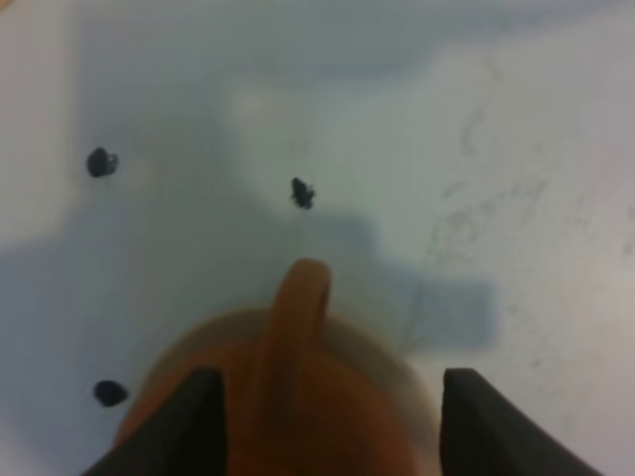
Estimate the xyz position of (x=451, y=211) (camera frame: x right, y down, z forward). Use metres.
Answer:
(0.043, -0.007, 0.190)

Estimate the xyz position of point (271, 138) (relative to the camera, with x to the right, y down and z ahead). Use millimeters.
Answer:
(-15, -32, 205)

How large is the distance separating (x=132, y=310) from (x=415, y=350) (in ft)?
0.334

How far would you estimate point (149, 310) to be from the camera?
8.58 inches

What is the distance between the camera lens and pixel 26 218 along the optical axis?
0.227 meters

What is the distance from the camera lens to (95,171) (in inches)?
8.61

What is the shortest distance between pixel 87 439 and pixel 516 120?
18.9cm

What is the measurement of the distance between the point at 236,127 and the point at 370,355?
0.293ft

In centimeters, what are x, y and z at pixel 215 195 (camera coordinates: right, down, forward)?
(-3.5, -1.3, 20.8)

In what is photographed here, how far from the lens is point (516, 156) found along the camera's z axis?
184mm

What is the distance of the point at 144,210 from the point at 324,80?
78 millimetres

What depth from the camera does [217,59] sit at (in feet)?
0.686

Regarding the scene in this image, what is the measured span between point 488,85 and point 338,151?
5.0 centimetres

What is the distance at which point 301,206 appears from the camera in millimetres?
202

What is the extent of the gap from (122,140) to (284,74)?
2.46 inches

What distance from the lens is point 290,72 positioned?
8.01 inches

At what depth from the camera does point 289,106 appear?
204 mm

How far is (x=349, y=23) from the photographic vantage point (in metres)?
0.197
